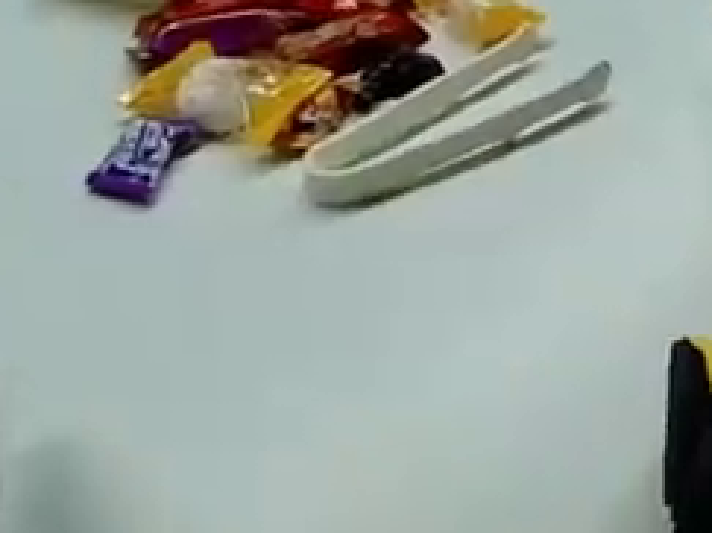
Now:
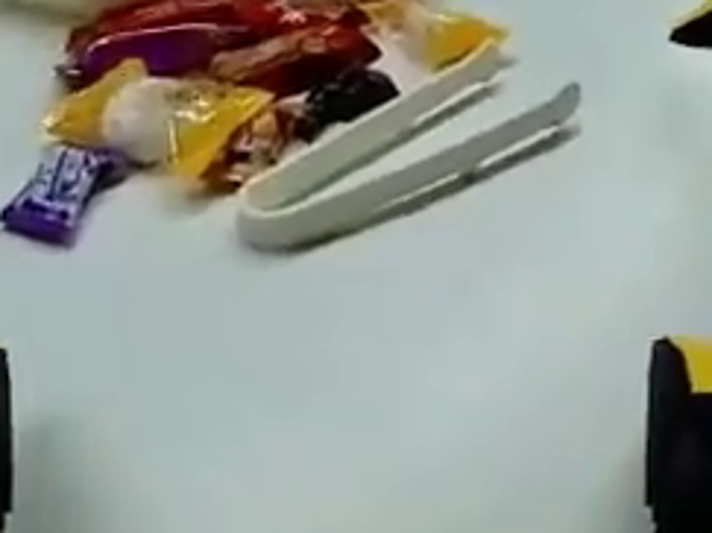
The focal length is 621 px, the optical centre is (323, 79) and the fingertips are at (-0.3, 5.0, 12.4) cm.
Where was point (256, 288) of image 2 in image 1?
[318, 244]
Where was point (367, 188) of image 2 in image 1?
[420, 152]
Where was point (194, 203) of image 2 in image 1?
[264, 167]
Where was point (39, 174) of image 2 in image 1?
[122, 143]
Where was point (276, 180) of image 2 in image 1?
[338, 146]
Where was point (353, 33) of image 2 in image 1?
[401, 19]
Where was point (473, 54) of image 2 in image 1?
[512, 36]
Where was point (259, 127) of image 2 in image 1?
[321, 101]
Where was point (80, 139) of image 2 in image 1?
[157, 112]
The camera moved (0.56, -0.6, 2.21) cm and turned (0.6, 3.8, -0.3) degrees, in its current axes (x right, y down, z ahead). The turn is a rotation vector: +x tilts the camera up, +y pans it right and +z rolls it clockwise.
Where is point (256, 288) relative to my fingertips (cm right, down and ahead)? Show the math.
In image 1: (318, 244)
Lens distortion: too large to triangulate
Depth by eye ≈ 16.2 cm
Right of the camera ≈ -1.8 cm
Down from the camera ≈ 5.7 cm
Offset = (right, down, depth) − fingertips = (-1.8, 5.7, 16.2) − (-0.3, 5.0, 12.4) = (-1.5, 0.7, 3.8) cm
Between the fingers? no
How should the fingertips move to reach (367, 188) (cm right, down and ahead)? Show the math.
In image 1: (420, 152)
Lens distortion: small
With the camera's turn undone = (420, 152) rotated by (-0.6, -3.8, 0.3) degrees = (378, 158)
Disparity in y = 158 − 188 = -30 px
Pixels from centre = 158 − 79 = 79 px
Depth = (focal length × move down − pixels from centre × move ahead) / disparity = (621 × (-0.6) − 79 × 2.21) / (-30) = (-372.6 − 174.59) / (-30) = -547.19 / (-30) = 18.2 cm
Right of the camera = (x − centre x) × depth / focal length = (367 − 323) × 18.2 / 621 = 1.3 cm
Down from the camera = (y − centre y) × depth / focal length = (188 − 79) × 18.2 / 621 = 3.2 cm
Offset = (right, down, depth) − fingertips = (1.3, 3.2, 18.2) − (-0.3, 5.0, 12.4) = (1.6, -1.8, 5.8) cm
Between the fingers? no
